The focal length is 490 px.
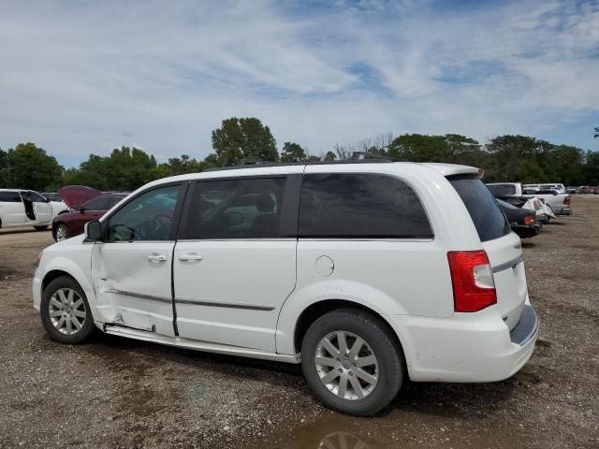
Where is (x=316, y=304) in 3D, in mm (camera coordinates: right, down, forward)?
(126, 581, 3537)

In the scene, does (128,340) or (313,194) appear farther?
(128,340)

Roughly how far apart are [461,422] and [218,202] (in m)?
2.50

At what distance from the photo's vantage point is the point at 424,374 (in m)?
3.20

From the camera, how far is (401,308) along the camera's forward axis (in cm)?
319

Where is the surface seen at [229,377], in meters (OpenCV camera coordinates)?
(-0.60, 1.31, 4.16)

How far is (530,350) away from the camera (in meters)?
3.42

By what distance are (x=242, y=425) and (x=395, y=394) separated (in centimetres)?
106

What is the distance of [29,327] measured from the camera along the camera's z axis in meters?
5.70

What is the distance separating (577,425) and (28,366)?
14.9ft

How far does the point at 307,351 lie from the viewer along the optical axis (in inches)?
140

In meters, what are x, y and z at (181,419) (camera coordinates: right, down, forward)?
(-0.84, 1.38, 3.44)

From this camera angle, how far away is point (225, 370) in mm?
4309

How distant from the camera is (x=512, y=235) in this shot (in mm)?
3850

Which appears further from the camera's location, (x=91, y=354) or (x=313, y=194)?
(x=91, y=354)

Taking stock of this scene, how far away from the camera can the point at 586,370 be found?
4.21 m

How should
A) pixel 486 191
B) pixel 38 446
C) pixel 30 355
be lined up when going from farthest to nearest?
pixel 30 355 > pixel 486 191 > pixel 38 446

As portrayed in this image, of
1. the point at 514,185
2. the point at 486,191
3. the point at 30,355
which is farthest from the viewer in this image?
the point at 514,185

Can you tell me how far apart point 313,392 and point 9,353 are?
10.5 feet

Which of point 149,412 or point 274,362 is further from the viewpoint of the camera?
point 274,362

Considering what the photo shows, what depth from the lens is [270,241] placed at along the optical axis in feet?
12.1

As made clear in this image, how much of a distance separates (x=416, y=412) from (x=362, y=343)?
0.69 metres

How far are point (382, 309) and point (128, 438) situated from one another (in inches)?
73.8
